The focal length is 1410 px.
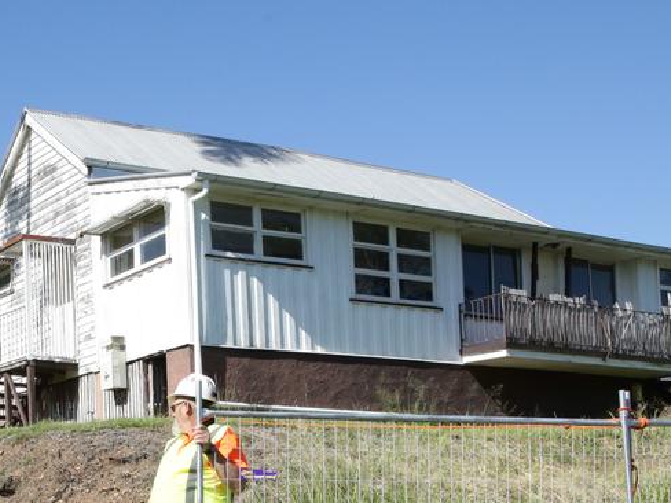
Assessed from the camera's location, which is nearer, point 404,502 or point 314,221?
point 404,502

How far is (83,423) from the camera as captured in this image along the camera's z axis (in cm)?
1638

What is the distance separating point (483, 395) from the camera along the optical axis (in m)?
22.9

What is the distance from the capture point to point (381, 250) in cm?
2219

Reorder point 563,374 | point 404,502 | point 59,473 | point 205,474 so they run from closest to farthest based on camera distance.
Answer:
point 205,474 → point 404,502 → point 59,473 → point 563,374

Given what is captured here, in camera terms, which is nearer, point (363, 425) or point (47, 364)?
point (363, 425)

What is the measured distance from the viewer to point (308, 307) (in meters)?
20.9

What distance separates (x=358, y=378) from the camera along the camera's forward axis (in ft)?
69.7

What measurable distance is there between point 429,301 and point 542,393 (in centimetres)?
274

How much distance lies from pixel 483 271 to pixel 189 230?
21.3ft

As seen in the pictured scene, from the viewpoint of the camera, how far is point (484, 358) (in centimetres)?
2236

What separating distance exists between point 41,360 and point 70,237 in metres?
2.21

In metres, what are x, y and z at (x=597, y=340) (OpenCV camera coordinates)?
(4.41, 1.49, 23.60)

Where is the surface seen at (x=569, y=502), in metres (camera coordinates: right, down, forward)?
(1.59, 1.70, 9.50)

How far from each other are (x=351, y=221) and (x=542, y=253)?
4811 millimetres

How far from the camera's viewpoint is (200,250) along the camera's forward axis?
1982 cm

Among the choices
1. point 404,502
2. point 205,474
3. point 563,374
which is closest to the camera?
point 205,474

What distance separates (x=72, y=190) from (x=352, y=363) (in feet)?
19.4

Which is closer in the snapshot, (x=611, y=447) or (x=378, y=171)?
(x=611, y=447)

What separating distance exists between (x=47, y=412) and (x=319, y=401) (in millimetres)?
5321

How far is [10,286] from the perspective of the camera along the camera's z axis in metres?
25.1

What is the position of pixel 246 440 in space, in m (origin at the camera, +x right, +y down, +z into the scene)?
(-0.68, 1.46, 10.88)

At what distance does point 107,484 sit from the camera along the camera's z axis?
13698mm
